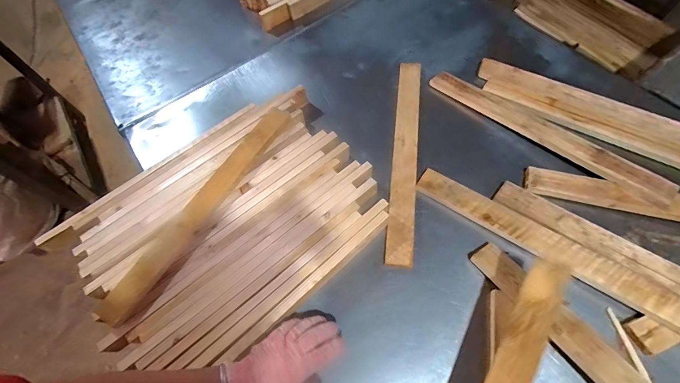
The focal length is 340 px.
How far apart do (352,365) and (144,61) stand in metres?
0.98

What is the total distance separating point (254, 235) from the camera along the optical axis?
0.62 meters

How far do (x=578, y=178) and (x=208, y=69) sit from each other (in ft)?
3.15

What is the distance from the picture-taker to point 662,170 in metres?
0.69

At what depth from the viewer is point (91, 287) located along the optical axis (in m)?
0.59

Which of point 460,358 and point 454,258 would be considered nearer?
point 460,358

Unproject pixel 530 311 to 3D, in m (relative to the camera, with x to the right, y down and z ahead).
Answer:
(0.261, 0.165, 0.469)

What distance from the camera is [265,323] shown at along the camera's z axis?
0.54 meters

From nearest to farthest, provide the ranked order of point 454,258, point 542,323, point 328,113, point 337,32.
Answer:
1. point 542,323
2. point 454,258
3. point 328,113
4. point 337,32

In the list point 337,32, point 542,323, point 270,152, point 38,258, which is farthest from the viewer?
point 38,258

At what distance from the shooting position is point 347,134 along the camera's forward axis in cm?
75.8

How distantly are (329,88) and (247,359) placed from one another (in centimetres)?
62.3

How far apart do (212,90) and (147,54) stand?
0.29 metres

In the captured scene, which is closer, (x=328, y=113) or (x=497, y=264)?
(x=497, y=264)

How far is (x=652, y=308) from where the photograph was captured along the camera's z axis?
1.781 ft

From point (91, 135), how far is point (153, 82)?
54.17 inches

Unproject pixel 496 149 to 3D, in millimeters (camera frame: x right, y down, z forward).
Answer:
(336, -91, 732)

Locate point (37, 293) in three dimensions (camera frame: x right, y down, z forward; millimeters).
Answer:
(-1433, 483, 1538)

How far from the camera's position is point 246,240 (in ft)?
2.01

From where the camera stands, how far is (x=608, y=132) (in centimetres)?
72.3

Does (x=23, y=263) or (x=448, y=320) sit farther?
(x=23, y=263)

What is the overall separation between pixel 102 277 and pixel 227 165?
30.6 centimetres

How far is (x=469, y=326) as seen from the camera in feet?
1.86
